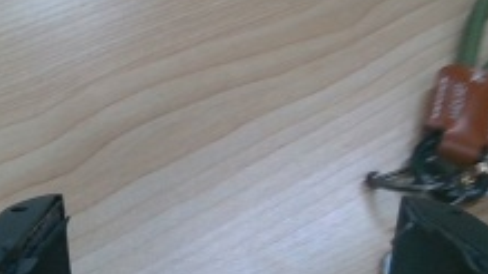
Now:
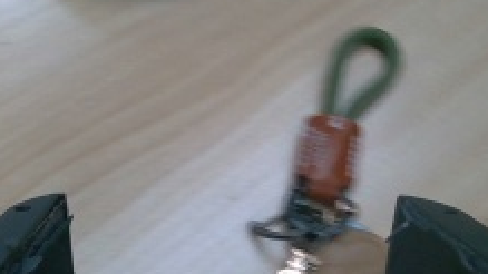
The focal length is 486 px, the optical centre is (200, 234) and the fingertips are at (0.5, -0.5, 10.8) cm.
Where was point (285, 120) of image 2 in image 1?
[419, 68]
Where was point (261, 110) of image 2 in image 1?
[390, 55]
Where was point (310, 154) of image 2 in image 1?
[447, 107]
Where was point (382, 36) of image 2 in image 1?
out of view
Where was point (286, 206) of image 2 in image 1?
[413, 159]
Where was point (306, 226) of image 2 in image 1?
[435, 184]
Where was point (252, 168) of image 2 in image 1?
[375, 115]
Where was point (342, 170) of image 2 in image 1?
[484, 127]
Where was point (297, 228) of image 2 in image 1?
[425, 184]
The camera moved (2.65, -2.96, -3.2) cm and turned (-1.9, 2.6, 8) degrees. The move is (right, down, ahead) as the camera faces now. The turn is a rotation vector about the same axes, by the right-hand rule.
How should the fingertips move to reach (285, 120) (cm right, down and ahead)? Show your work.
In image 1: (419, 68)
Lens distortion: small
With the camera's turn undone = (419, 68) rotated by (1.9, -2.6, -8) degrees = (370, 26)
Disparity in y = 26 - 120 = -94 px
Pixels from centre = 26 - 234 = -208 px
Depth = (focal length * move down - pixels from centre * move ahead) / disparity = (486 * (-2.96) - (-208) * (-3.2)) / (-94) = (-1438.56 - 665.6) / (-94) = -2104.16 / (-94) = 22.4 cm
Right of the camera = (x - centre x) * depth / focal length = (285 - 200) * 22.4 / 486 = 3.9 cm
Down from the camera = (y - centre y) * depth / focal length = (120 - 234) * 22.4 / 486 = -5.3 cm
From the fingertips = (right, down, depth) - fingertips = (3.9, -5.3, 22.4) - (0.5, -0.5, 10.8) = (3.4, -4.8, 11.6) cm
Would closing now pinch that exact spot? no
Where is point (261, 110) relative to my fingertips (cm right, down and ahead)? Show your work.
In image 1: (390, 55)
Lens distortion: small
With the camera's turn undone = (390, 55) rotated by (1.9, -2.6, -8) degrees = (340, 16)
Disparity in y = 16 - 110 = -94 px
Pixels from centre = 16 - 234 = -218 px
Depth = (focal length * move down - pixels from centre * move ahead) / disparity = (486 * (-2.96) - (-218) * (-3.2)) / (-94) = (-1438.56 - 697.6) / (-94) = -2136.16 / (-94) = 22.7 cm
Right of the camera = (x - centre x) * depth / focal length = (261 - 200) * 22.7 / 486 = 2.8 cm
Down from the camera = (y - centre y) * depth / focal length = (110 - 234) * 22.7 / 486 = -5.8 cm
From the fingertips = (right, down, depth) - fingertips = (2.8, -5.8, 22.7) - (0.5, -0.5, 10.8) = (2.3, -5.3, 11.9) cm
Would closing now pinch that exact spot? no
